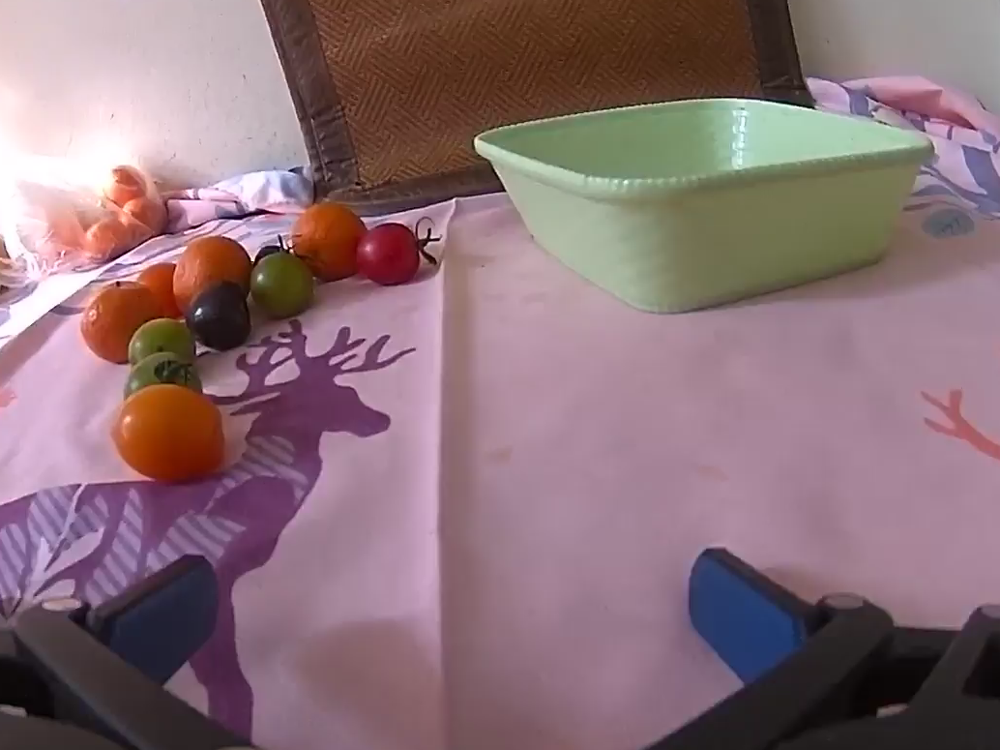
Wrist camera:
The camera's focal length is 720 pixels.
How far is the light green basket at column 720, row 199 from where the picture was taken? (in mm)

217 millimetres

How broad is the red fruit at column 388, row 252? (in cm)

2.8 centimetres

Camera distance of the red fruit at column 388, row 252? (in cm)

31.5 centimetres

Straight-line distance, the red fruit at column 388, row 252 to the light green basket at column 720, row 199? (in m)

0.151 metres

